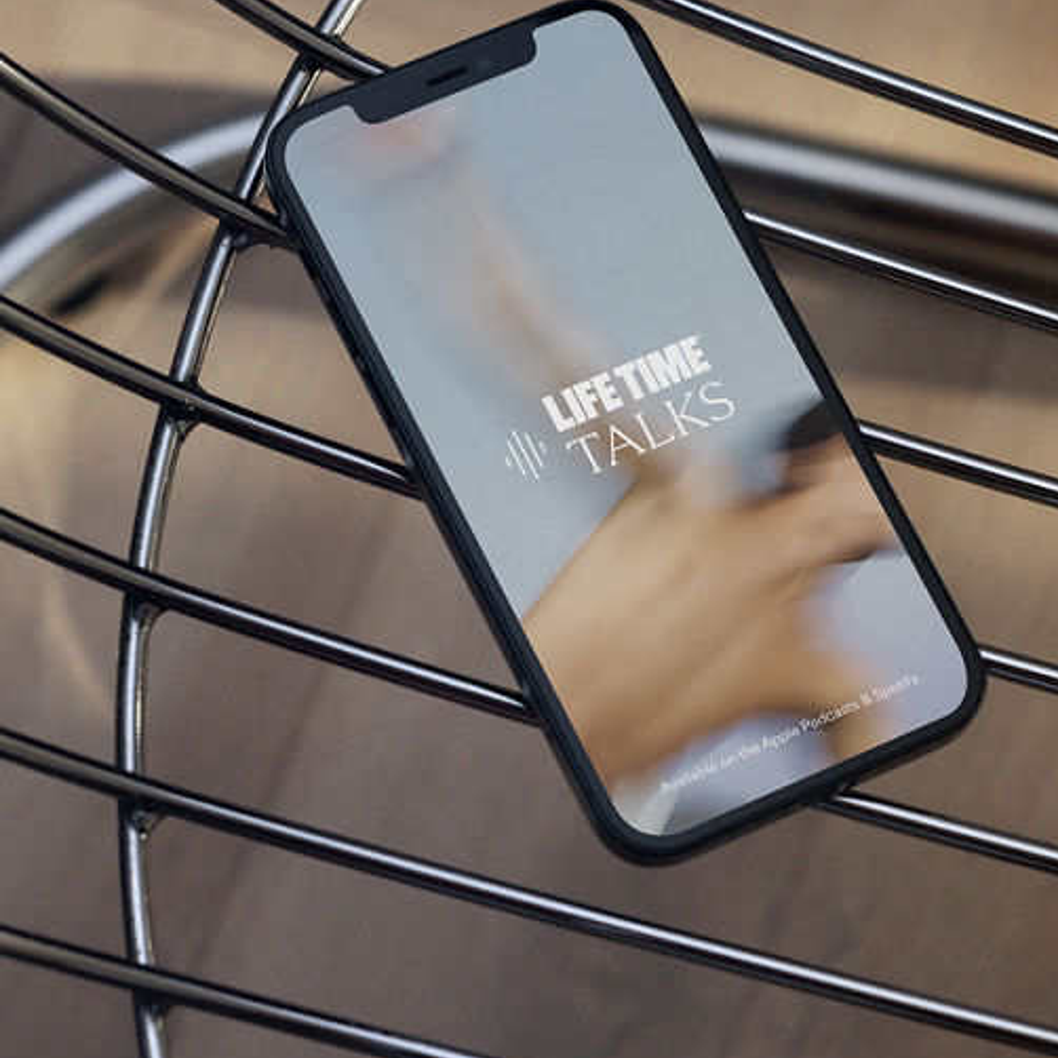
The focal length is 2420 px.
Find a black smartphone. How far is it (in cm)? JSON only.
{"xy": [622, 430], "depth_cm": 41.7}
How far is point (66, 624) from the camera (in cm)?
51.6
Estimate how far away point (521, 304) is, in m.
0.42
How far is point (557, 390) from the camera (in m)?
0.42
